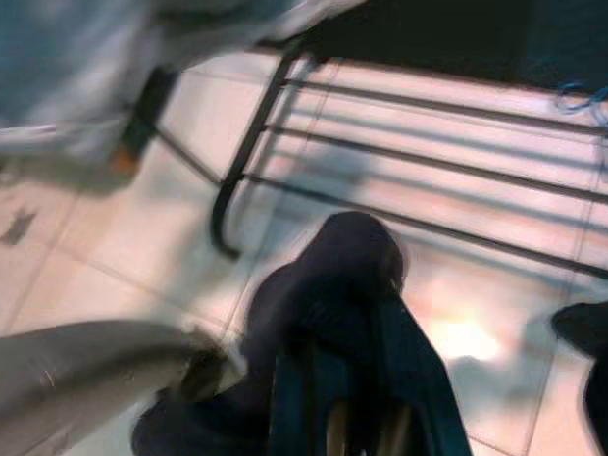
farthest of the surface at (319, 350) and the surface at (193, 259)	The surface at (193, 259)
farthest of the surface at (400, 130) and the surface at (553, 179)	The surface at (400, 130)
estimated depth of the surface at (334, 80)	0.837 m
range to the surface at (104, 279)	0.869 m
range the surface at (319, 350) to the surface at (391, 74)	0.813 m
